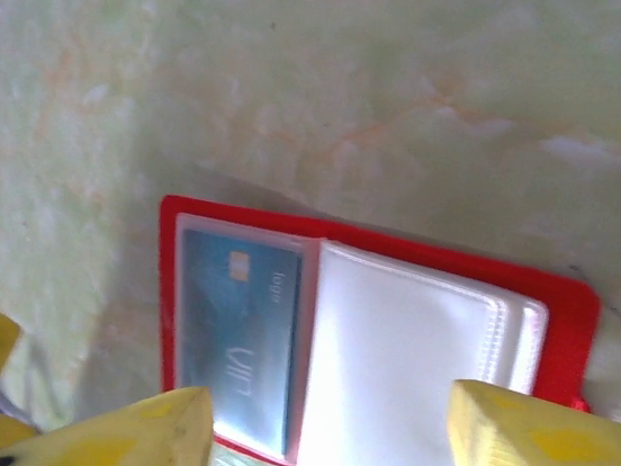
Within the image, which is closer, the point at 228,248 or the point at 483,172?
the point at 483,172

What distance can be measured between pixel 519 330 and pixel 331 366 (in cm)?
6.6

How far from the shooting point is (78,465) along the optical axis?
69 millimetres

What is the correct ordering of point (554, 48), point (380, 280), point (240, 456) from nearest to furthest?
1. point (554, 48)
2. point (380, 280)
3. point (240, 456)

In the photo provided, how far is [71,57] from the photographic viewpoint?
9.96 inches

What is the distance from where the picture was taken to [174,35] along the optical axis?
0.639 ft

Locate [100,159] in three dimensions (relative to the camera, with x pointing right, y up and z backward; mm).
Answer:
(-118, 41, -248)

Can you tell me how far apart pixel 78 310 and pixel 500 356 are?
271 mm

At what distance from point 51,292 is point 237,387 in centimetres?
20.9

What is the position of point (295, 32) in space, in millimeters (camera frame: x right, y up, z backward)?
(-5, 71, -155)

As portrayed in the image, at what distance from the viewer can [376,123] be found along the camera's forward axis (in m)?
0.14

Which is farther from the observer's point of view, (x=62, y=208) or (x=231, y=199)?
(x=62, y=208)

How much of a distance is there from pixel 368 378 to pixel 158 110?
155 mm

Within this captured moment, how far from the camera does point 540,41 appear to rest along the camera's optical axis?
0.11 meters

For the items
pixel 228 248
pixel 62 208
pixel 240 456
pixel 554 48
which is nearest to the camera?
pixel 554 48

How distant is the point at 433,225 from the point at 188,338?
115 mm

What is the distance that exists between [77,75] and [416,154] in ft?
0.70

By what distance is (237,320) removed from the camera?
0.17 meters

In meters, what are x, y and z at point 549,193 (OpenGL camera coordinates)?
(0.062, 0.010, -0.112)

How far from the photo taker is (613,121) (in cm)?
10.1

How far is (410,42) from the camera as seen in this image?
12.9 cm

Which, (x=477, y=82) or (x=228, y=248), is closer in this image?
(x=477, y=82)

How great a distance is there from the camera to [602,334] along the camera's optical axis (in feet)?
0.36
